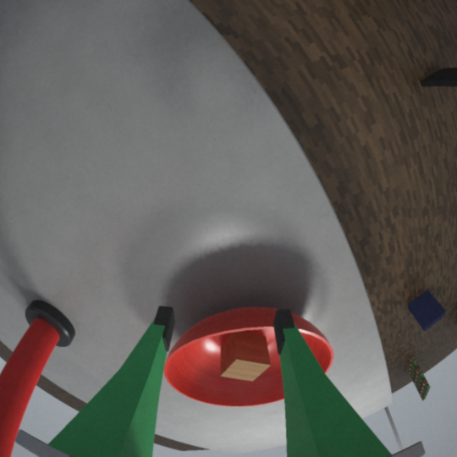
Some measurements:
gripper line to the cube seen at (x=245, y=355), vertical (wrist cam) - 15.1 centimetres down
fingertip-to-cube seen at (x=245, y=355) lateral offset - 2.3 centimetres right
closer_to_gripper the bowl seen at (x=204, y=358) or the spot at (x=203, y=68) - the spot at (x=203, y=68)
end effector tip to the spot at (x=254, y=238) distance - 12.2 centimetres
